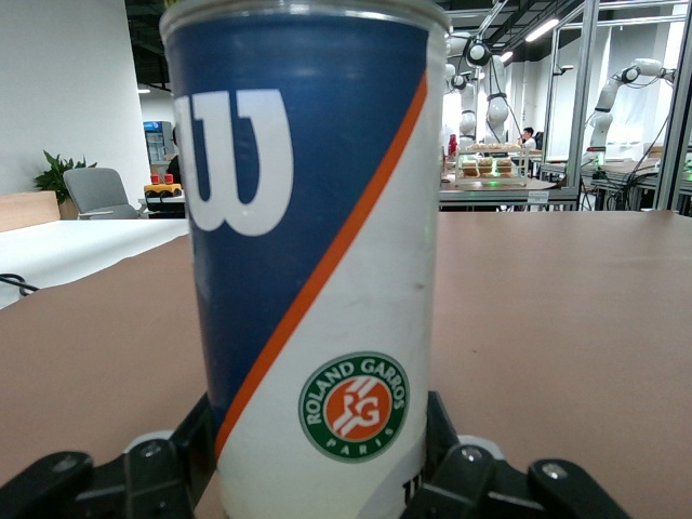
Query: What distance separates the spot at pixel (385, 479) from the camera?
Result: Around 0.113 metres.
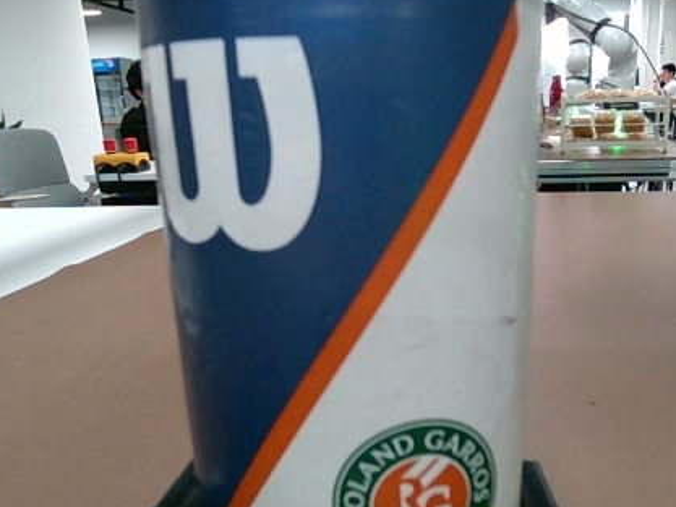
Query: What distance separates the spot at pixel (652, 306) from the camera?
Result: Around 0.503 metres.
